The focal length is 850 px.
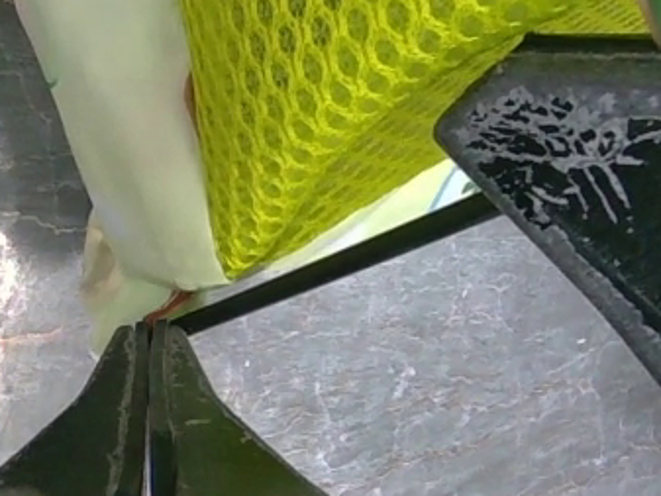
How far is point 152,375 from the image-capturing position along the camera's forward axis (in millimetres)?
114

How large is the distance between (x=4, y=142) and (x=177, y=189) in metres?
0.049

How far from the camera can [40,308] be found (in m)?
0.184

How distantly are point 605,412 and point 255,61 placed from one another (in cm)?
24.3

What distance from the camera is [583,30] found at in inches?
3.97

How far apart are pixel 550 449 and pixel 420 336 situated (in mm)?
85

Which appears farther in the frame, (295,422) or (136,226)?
(295,422)

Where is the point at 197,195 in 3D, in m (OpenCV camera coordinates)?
(-0.023, -0.009, 0.143)

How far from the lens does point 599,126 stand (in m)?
0.097

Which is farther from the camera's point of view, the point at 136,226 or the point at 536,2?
the point at 136,226

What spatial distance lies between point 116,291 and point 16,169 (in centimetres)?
3.4

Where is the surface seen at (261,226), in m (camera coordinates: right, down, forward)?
(-0.011, -0.003, 0.132)

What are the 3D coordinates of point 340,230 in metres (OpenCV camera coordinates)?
(0.001, -0.003, 0.142)

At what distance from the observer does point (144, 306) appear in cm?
15.9

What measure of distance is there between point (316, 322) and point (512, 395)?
0.291 ft

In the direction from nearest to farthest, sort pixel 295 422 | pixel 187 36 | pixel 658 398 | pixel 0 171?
pixel 187 36, pixel 0 171, pixel 295 422, pixel 658 398

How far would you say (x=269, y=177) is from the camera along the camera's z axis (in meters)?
0.125

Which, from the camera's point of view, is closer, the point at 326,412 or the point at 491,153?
the point at 491,153

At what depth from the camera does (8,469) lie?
81mm

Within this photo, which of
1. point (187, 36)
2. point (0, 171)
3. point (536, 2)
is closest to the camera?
point (536, 2)

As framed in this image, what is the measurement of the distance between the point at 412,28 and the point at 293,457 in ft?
0.562

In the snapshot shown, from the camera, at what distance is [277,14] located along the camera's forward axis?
111 millimetres

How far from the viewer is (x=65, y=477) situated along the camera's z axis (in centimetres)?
7.9
